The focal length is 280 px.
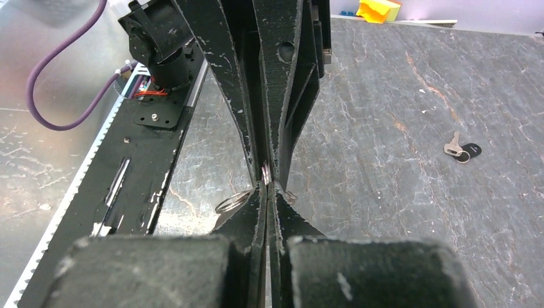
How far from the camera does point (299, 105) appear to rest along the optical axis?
177 millimetres

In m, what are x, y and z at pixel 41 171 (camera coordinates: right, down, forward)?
(-0.325, 0.023, 0.389)

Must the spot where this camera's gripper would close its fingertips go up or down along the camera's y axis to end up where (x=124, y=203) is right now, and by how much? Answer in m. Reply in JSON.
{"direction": "down", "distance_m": 0.048}

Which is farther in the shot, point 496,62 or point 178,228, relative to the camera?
point 496,62

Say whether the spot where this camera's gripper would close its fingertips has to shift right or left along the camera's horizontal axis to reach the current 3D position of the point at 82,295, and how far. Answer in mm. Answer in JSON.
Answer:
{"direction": "left", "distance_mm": 19}

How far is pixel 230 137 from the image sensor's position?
0.426 meters

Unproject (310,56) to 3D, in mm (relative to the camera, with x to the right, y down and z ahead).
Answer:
(22, -54, 152)

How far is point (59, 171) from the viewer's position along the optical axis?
0.390m

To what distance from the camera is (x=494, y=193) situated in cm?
38.7

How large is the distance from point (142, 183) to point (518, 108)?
0.617 meters

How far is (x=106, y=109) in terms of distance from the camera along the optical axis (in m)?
0.449

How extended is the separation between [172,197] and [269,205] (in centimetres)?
30.2

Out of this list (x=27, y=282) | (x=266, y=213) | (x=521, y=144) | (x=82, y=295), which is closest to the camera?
(x=82, y=295)

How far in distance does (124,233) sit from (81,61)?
0.352m

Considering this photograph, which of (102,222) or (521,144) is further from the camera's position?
(521,144)

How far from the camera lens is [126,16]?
34.7 centimetres

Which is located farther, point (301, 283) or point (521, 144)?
point (521, 144)

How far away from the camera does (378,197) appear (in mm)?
381

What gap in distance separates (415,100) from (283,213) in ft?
1.505

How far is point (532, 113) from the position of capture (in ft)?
1.511

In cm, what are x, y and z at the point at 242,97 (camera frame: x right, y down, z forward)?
(-1.4, -2.9, 13.9)

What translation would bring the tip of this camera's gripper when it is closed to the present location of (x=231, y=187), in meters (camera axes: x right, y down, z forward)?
(-0.052, 0.029, 0.235)

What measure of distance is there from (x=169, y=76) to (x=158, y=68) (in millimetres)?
23

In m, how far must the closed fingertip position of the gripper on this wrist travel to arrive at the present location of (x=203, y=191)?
0.251

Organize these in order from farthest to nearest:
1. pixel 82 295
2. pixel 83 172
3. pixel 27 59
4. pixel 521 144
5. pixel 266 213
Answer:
pixel 27 59, pixel 521 144, pixel 83 172, pixel 266 213, pixel 82 295

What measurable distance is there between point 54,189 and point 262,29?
1.317 feet

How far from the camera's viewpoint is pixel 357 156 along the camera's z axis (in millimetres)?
413
